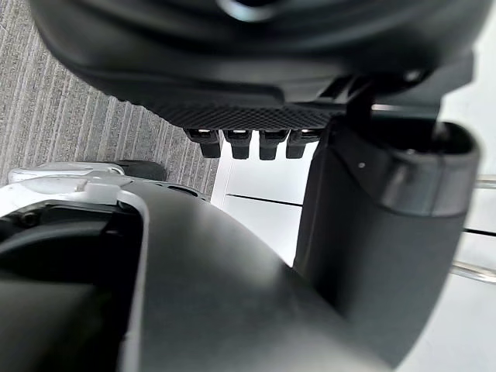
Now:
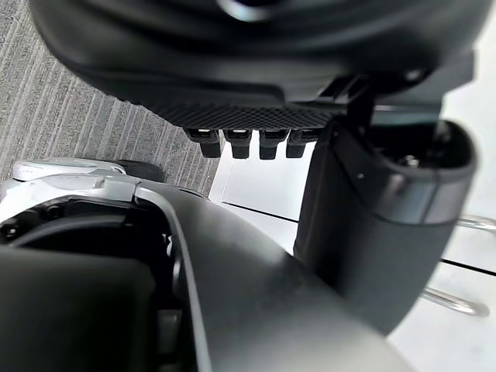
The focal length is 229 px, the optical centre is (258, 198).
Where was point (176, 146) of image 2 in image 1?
[175, 141]
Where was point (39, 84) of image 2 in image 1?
[33, 90]
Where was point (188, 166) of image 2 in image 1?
[190, 161]
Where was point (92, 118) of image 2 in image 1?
[89, 120]
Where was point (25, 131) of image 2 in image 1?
[24, 139]
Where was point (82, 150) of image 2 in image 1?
[82, 154]
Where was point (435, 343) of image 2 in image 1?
[457, 318]
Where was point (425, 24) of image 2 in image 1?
on the gripper
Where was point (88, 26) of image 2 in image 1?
on the gripper
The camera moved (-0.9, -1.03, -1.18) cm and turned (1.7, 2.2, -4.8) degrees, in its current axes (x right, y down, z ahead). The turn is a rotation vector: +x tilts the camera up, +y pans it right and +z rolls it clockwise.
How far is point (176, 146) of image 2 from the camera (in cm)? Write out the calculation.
Match in image 1: (175, 141)
Lens distortion: small
Without the rotation = (175, 141) rotated by (-1.7, -2.2, 4.8) degrees = (170, 140)
Disparity in x = 170 − 176 = -6 px, too small to triangulate
Depth ≈ 60.2 cm
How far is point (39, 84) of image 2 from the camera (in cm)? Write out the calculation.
Match in image 1: (33, 90)
Lens distortion: too large to triangulate
Depth ≈ 44.8 cm
